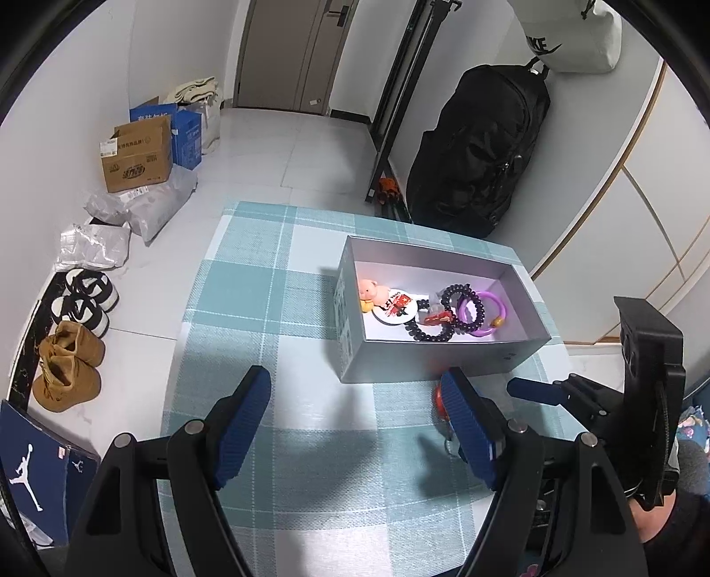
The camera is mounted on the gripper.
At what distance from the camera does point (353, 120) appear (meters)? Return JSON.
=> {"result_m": 2.015}
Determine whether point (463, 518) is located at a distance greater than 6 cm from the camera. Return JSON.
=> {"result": true}
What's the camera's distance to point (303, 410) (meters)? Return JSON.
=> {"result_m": 0.178}
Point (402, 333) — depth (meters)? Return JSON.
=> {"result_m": 0.242}
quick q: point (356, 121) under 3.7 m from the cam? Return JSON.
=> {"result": true}
